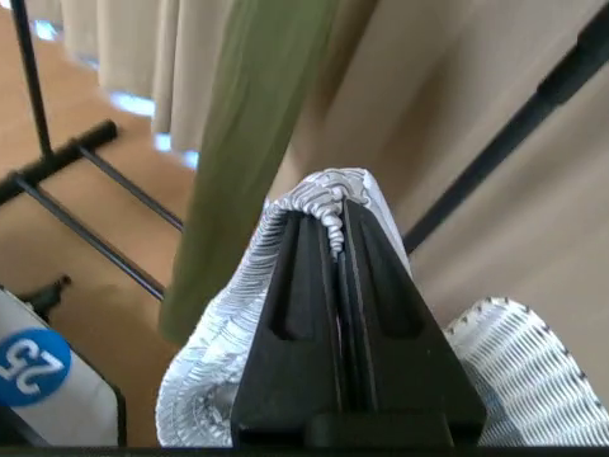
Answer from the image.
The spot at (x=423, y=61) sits 59.2 centimeters from the camera.
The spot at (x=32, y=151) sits 90.4 centimeters from the camera.
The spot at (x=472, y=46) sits 52.7 centimeters from the camera.
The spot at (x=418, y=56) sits 59.2 centimeters from the camera.
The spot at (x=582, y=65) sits 30.2 centimeters from the camera.
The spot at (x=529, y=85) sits 52.0 centimeters from the camera.
